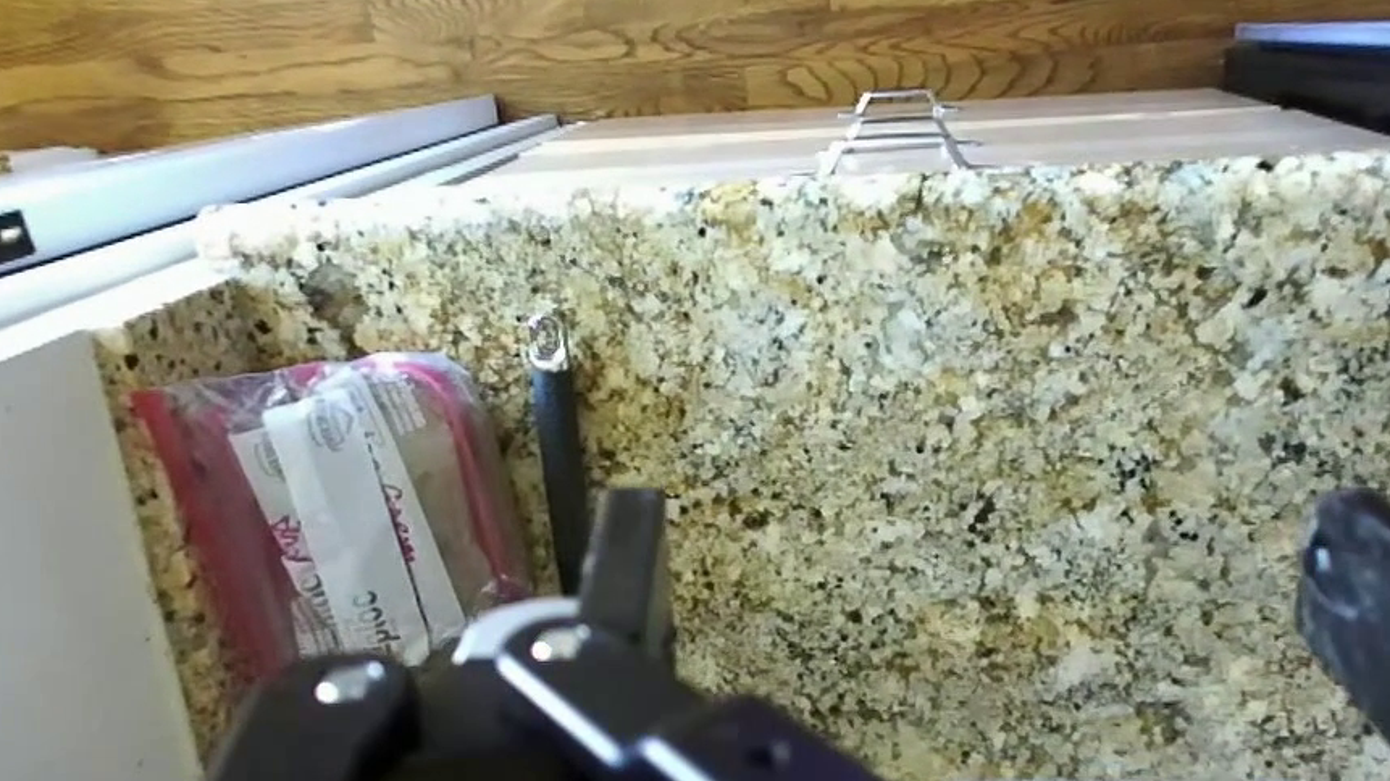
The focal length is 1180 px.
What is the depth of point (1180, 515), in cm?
63.5
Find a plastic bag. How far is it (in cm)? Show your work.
Pixel: (330, 457)
Opposite edges: (191, 547), (504, 477)
Apparent span = √((504 - 191)² + (547 - 477)²) = 321 px
True span ≈ 15.7 cm
Distance = focal length × true span / apparent span = 1180 × 15.7 / 321 = 57.7 cm
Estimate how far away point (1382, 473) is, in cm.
61.6
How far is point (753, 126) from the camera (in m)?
1.19
